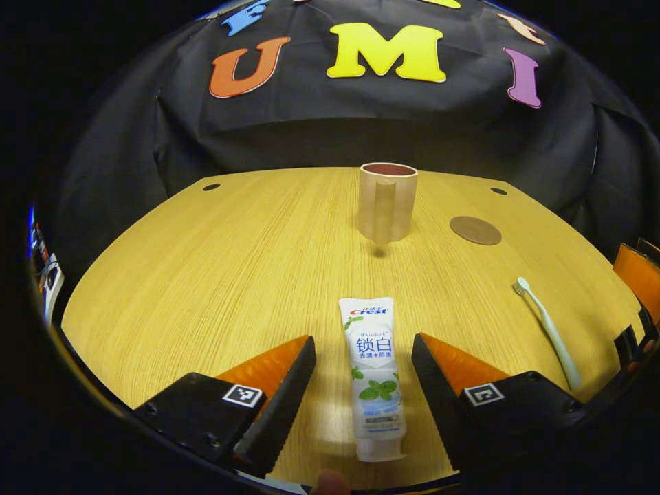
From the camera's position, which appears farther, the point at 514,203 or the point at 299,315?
the point at 514,203

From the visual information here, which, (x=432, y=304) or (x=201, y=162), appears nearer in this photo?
(x=432, y=304)

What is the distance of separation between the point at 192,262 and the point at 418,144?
24.64 inches

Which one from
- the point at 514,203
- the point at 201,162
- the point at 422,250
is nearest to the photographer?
the point at 422,250

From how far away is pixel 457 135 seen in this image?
19.27 inches

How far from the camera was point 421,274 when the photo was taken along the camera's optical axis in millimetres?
223

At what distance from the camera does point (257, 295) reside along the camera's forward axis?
0.701 ft

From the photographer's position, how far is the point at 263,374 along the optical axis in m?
0.10

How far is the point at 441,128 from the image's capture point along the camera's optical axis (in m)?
0.49

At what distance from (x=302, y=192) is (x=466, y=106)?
55.9cm

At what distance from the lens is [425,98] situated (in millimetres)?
440

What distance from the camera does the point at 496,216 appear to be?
1.078 feet

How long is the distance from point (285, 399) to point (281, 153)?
2.156 ft

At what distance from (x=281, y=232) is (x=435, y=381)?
27.9 centimetres

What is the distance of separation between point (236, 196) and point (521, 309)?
544 mm

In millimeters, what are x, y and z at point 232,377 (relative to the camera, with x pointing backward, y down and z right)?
(-90, 77, -56)

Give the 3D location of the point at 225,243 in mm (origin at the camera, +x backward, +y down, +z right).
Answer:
(-295, -7, -152)

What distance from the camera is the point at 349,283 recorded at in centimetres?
22.2

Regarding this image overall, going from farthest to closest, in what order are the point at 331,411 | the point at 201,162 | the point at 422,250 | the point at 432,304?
1. the point at 201,162
2. the point at 422,250
3. the point at 432,304
4. the point at 331,411

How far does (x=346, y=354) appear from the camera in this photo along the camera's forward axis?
0.16 meters

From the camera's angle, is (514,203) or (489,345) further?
(514,203)

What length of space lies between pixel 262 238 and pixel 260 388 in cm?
24.3

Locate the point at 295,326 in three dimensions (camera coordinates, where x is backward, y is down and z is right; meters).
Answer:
(-0.183, 0.078, -0.033)
